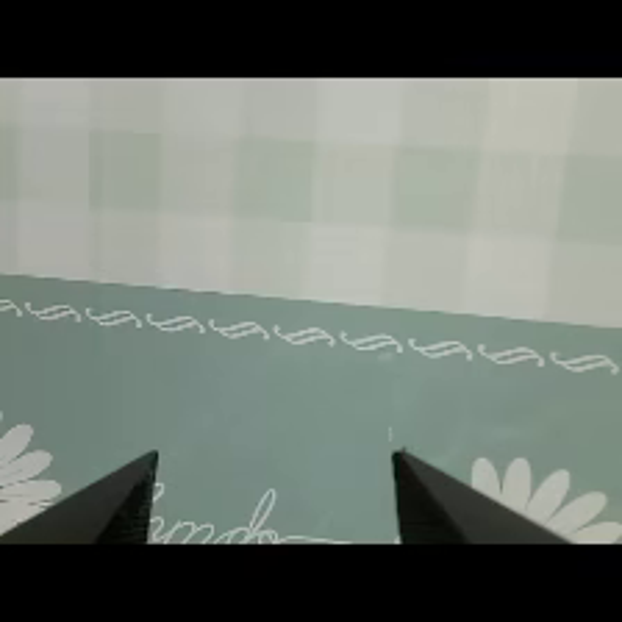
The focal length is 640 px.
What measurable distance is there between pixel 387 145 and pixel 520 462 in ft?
0.579

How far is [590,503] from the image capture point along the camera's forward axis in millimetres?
332

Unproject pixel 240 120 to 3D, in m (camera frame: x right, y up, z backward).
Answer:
(-0.015, 0.114, -0.321)

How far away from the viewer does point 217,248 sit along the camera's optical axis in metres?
0.335

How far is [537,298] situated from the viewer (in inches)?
12.47

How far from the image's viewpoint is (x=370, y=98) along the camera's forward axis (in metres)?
0.310

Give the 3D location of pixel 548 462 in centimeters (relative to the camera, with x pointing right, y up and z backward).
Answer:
(14.4, -6.0, -33.1)

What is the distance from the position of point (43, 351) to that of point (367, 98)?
0.724ft

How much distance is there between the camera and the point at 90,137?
0.333 m

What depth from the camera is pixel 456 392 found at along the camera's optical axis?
1.087ft

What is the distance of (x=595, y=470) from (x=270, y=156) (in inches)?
9.10

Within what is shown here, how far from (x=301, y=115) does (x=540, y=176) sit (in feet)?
0.391

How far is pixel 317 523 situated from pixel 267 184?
7.32 inches

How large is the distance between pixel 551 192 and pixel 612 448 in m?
0.133

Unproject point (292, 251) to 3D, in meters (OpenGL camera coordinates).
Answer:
(0.012, 0.050, -0.330)

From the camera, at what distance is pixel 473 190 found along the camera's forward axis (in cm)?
31.1

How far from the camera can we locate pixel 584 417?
324mm

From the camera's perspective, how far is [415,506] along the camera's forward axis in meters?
0.175
